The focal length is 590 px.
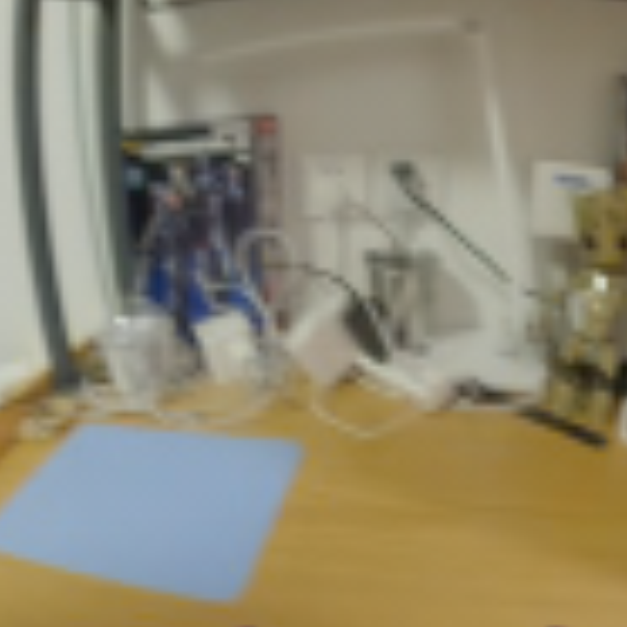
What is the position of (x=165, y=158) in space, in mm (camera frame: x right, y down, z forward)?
(-187, -197, 705)

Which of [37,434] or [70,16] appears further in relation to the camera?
[70,16]

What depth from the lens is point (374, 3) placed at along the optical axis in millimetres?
654

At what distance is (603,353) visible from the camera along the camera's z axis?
0.56m

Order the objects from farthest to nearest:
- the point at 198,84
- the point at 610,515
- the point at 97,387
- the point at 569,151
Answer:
1. the point at 198,84
2. the point at 97,387
3. the point at 569,151
4. the point at 610,515

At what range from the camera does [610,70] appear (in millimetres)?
604

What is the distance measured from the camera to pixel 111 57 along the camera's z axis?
27.83 inches

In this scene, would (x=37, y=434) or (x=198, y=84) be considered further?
(x=198, y=84)

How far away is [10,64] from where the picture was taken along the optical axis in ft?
2.64

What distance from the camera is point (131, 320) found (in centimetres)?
67.1

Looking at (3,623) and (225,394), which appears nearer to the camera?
(3,623)

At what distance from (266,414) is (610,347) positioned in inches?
14.70

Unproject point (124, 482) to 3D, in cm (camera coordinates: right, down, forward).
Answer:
(-18.2, 15.2, 52.4)

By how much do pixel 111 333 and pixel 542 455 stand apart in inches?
19.14

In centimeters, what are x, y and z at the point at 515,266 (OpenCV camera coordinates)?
(25.3, -6.5, 71.7)

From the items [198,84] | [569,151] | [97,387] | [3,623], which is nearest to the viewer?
[3,623]

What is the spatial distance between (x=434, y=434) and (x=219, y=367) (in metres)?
0.28

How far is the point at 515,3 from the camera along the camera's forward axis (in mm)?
608

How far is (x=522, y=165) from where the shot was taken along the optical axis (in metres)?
0.67

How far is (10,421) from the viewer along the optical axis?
608 mm

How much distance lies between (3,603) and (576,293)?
25.01 inches

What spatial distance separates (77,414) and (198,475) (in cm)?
21.8

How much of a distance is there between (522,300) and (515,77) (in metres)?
0.28
